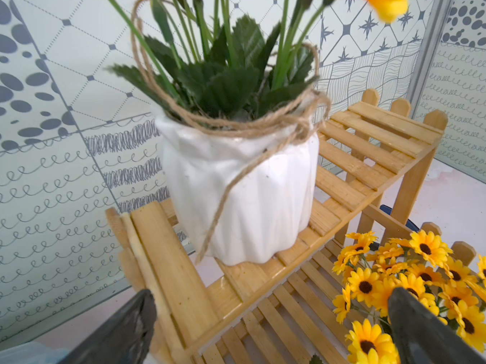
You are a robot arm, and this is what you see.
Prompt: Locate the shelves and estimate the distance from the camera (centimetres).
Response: <361, 149>, 22.4 cm

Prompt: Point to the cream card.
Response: I can't spot any cream card.

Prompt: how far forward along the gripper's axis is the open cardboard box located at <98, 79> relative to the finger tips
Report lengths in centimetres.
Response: I'd need a view that shows the open cardboard box, and this one doesn't.

